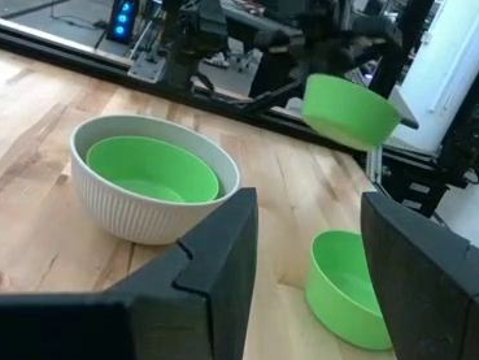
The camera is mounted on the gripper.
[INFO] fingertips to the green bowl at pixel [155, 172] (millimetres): 351
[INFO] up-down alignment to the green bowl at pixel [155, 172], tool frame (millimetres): 129 down
